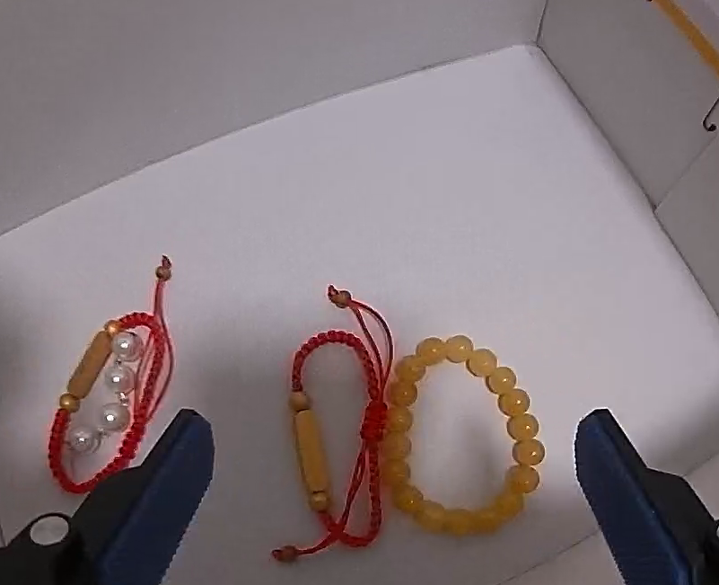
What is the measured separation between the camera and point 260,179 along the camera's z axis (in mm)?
241

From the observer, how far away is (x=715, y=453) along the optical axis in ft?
0.612

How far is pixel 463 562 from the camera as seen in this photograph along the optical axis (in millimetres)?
179

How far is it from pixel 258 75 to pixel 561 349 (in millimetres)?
172

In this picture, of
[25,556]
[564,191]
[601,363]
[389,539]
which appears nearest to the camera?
[25,556]

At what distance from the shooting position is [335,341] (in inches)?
8.29

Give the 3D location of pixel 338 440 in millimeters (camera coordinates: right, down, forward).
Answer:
(-8, 54, 197)

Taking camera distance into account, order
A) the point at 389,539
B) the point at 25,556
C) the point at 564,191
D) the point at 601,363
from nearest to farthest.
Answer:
the point at 25,556 → the point at 389,539 → the point at 601,363 → the point at 564,191

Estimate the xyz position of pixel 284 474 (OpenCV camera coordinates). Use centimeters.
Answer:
(-2.8, 6.7, 19.4)

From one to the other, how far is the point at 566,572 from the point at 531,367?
81 mm

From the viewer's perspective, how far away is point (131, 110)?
215 mm

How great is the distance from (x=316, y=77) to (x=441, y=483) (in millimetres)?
181

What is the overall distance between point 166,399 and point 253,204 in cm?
9.1

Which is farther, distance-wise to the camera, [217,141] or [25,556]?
[217,141]

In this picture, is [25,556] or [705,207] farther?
[705,207]

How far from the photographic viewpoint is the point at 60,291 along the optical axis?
0.741 ft

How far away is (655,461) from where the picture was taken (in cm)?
18.8

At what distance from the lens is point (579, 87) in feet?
0.807

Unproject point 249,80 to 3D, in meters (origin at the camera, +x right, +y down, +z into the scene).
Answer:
(-0.050, -0.092, 0.228)

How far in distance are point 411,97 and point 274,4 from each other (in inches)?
3.38

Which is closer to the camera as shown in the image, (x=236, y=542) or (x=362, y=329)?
(x=236, y=542)

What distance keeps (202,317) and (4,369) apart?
0.102 m

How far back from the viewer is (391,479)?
18.8 cm
